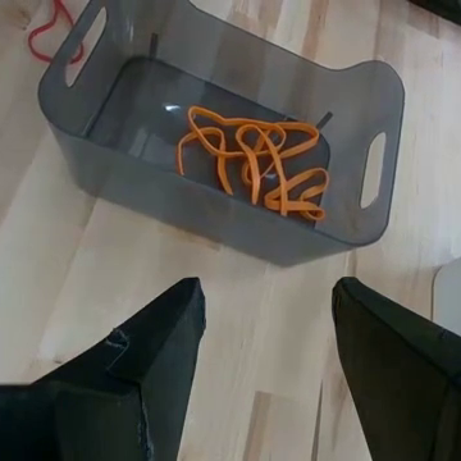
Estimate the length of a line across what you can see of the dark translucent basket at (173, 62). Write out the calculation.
Physical size ≈ 19.6 cm
Edges: (46, 73), (393, 183)
Apparent size = √((393 − 46)² + (183 − 73)²) = 364 px
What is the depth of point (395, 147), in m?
0.252
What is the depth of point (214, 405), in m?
0.250
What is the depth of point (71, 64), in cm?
22.4
